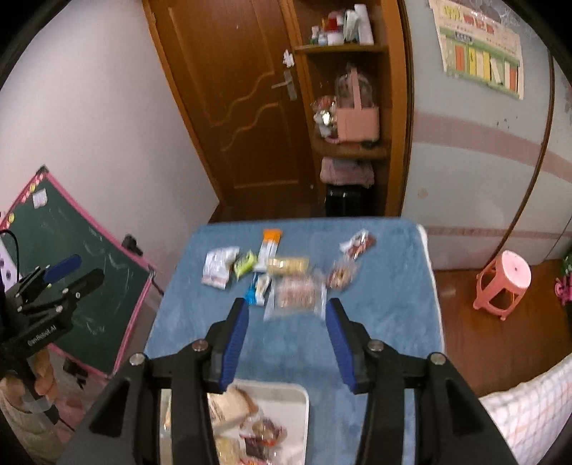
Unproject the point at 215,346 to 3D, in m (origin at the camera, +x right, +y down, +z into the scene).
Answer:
(-0.028, 0.039, 0.076)

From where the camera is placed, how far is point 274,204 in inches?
70.60

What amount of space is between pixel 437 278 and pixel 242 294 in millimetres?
1173

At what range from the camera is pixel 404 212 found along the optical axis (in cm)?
85.4

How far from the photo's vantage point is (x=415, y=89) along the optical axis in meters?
0.460

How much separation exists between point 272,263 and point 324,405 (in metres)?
0.309

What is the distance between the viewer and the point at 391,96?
496mm

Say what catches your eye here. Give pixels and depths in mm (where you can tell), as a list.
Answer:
- pink-framed green chalkboard (113, 307): 609 mm
- small lime-green packet (245, 263): 526 mm
- white rectangular tray (297, 397): 298 mm
- blue-ended wrapper (256, 290): 474 mm
- orange-topped white stick pack (269, 247): 548 mm
- pink plastic stool (502, 286)

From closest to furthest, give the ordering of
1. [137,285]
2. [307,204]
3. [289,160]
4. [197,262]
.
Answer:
[197,262] < [137,285] < [289,160] < [307,204]

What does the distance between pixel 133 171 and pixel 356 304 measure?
4.093 ft

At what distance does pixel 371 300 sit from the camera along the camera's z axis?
1.369 ft

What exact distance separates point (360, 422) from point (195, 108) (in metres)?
1.753

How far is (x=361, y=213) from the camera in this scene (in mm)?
1164

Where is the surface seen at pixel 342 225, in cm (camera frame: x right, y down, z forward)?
(14.9, -5.4, 57.0)

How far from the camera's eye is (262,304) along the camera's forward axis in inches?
17.95

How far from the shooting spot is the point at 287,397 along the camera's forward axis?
310 millimetres

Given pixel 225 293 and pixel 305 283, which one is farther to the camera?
pixel 225 293

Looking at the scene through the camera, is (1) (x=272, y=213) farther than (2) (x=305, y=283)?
Yes
